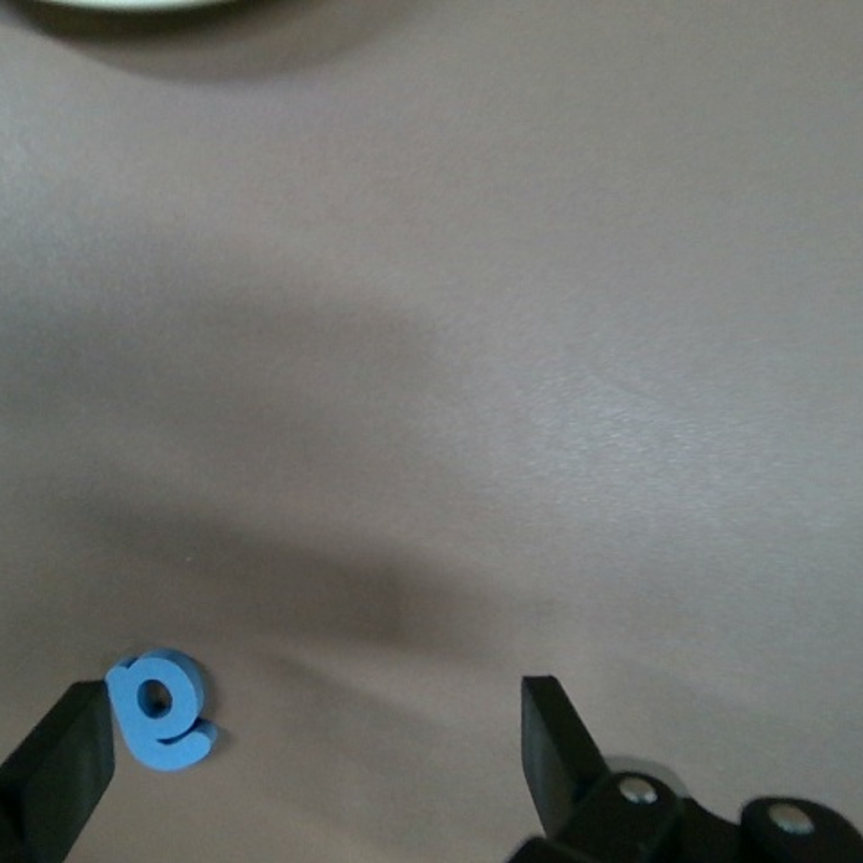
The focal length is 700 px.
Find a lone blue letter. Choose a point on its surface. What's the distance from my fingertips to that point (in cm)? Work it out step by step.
Where the fingertips would meet: at (317, 687), depth ≈ 16.4 cm
Lone blue letter: at (162, 705), depth ≈ 20.0 cm
Ahead = object depth - fingertip depth = 20.0 - 16.4 = 3.6 cm
Right of the fingertips ≈ -4.7 cm
Down from the fingertips ≈ 1.8 cm
Straight-line distance = √(ahead² + right² + down²) = √(3.6² + (-4.7)² + 1.8²) = 6.2 cm
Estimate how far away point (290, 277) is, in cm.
18.9
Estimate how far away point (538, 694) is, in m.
0.137
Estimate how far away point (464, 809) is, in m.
0.199
